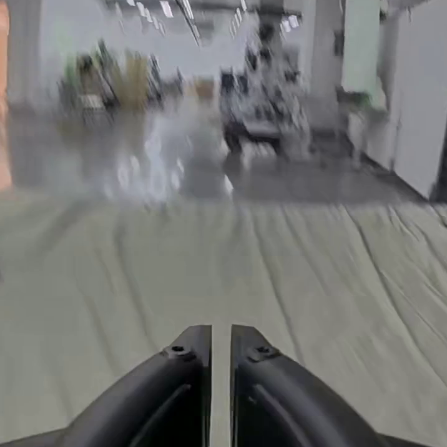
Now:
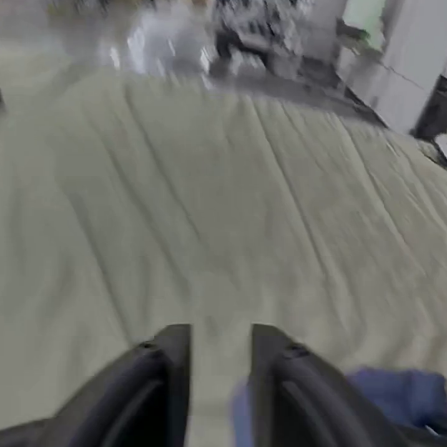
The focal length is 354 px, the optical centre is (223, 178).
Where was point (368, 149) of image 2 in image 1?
[379, 240]
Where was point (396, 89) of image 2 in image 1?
[408, 145]
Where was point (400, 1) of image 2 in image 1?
[391, 52]
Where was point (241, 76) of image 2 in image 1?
[253, 169]
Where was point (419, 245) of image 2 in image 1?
[439, 351]
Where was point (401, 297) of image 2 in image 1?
[413, 430]
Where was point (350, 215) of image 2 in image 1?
[356, 340]
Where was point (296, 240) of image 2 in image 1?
hidden
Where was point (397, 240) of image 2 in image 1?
[412, 354]
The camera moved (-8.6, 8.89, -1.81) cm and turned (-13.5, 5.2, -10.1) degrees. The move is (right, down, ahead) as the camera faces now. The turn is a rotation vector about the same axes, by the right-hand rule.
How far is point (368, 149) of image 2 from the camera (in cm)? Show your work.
Match in image 1: (379, 240)
Lens distortion: too large to triangulate
Depth by eye ≈ 88.2 cm
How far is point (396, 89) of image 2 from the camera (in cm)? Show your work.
Match in image 1: (408, 145)
Lens distortion: too large to triangulate
Depth by eye ≈ 315.6 cm
